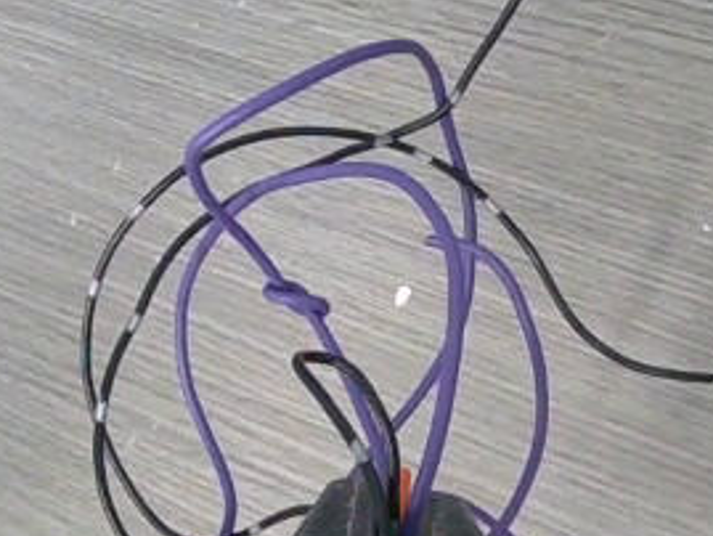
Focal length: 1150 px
- I want the one farther from the camera, the surface at (x=107, y=232) or the surface at (x=581, y=391). Reply in plain English.
- I think the surface at (x=107, y=232).
- I'd like the distance from the camera to the surface at (x=396, y=325). Use centimeters. Reply in plain English.
- The depth is 31.3 centimeters.
- Please report the distance between the lens and the surface at (x=618, y=287). Use centimeters. Reply in plain English.
- I'd say 28.5 centimeters.
- Is the surface at (x=690, y=210) at less than 60 centimeters from the camera?
- Yes
- How far is the surface at (x=634, y=409) from where the picture was taken? Use centimeters. Reply in plain English.
- Roughly 28.2 centimeters.
- Guess how far the surface at (x=610, y=325) is from the lens. Use centimeters. Reply in plain English.
- The depth is 28.5 centimeters.
